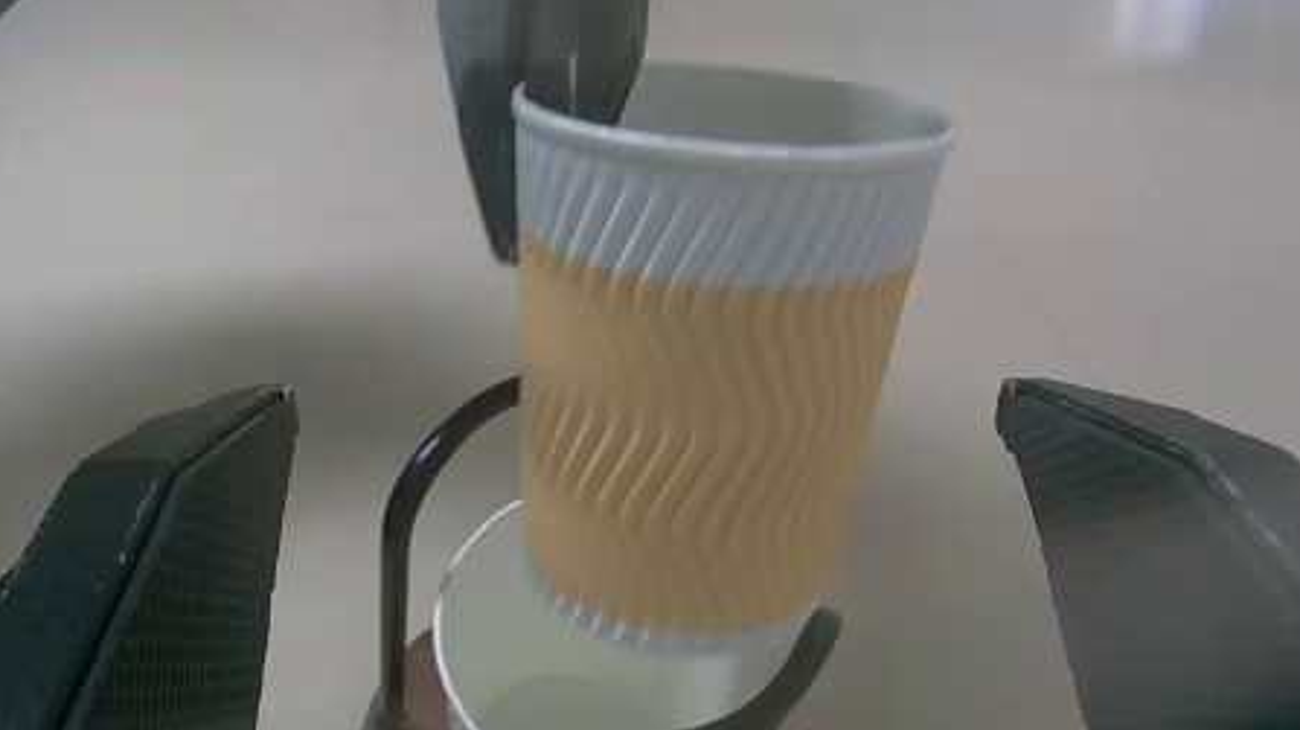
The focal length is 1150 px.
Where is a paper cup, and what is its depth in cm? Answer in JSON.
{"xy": [719, 242], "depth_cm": 15.5}
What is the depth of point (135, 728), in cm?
6.6
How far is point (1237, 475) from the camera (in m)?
0.075
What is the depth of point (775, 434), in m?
0.172
